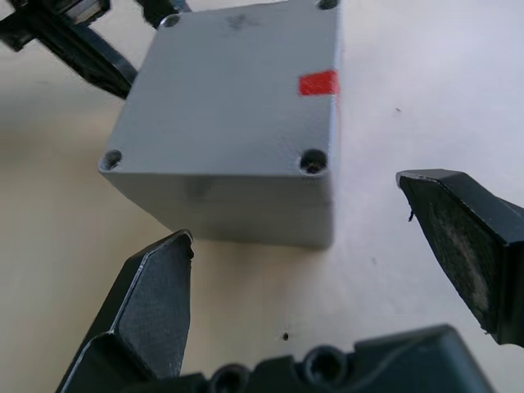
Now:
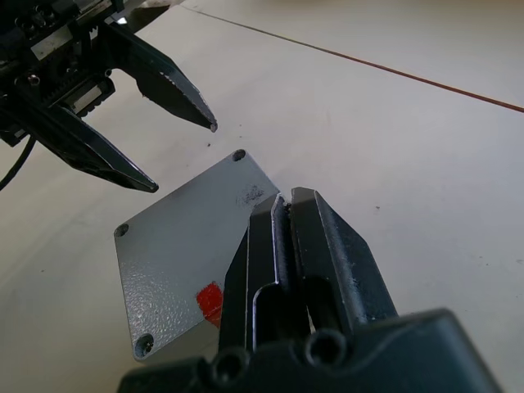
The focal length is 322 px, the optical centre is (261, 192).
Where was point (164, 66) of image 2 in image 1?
out of view
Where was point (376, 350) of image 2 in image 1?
on the gripper
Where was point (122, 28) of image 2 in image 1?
out of view
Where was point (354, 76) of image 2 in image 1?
out of view
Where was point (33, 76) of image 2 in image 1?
out of view
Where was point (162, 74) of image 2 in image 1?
out of view
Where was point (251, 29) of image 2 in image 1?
out of view
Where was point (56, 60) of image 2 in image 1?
out of view
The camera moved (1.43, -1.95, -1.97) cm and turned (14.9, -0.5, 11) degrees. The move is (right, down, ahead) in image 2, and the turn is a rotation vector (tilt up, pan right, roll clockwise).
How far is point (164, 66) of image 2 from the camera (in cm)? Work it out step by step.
Same point in image 1: out of view, so can't triangulate
Depth by eye ≈ 15.1 cm
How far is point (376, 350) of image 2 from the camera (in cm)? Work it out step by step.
Same point in image 1: it moves with the camera, so can't triangulate
Depth by eye ≈ 5.2 cm
